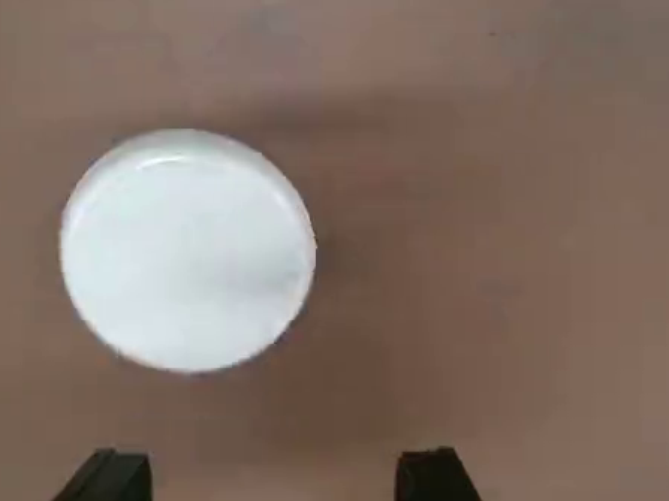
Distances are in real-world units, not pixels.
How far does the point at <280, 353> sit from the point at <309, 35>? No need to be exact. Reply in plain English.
I'd say 0.24 metres.

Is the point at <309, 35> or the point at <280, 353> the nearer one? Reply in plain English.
The nearer one is the point at <309, 35>.

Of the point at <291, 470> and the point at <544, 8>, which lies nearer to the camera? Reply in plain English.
the point at <544, 8>

